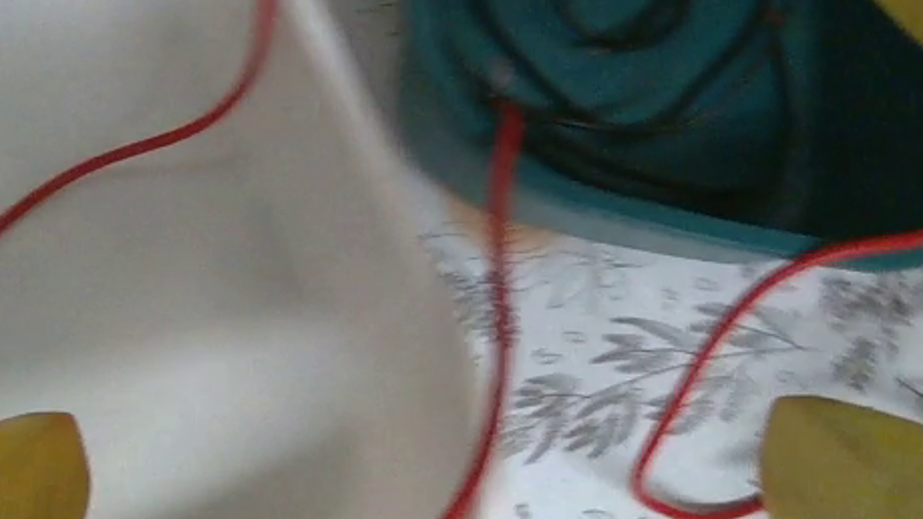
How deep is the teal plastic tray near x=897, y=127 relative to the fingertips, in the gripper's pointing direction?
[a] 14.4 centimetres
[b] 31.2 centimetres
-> [a]
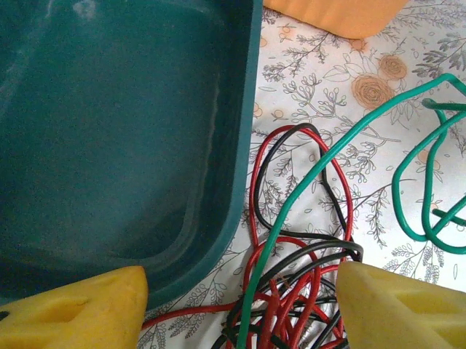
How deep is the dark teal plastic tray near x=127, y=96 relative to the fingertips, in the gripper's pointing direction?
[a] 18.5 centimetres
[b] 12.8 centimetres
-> [b]
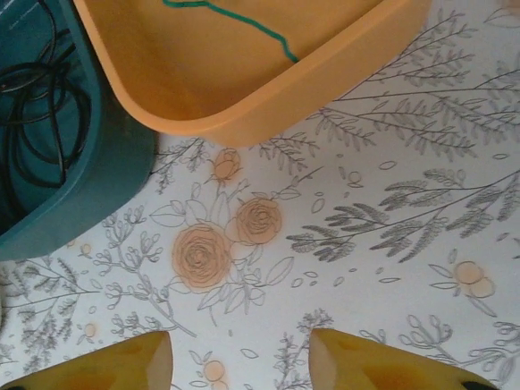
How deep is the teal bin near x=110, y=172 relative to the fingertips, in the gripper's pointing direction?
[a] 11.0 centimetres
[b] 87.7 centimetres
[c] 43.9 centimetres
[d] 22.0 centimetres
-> [a]
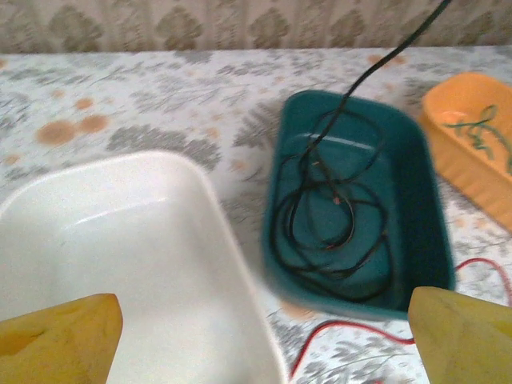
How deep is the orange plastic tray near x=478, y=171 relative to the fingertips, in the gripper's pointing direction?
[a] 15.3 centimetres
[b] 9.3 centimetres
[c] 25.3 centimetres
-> [c]
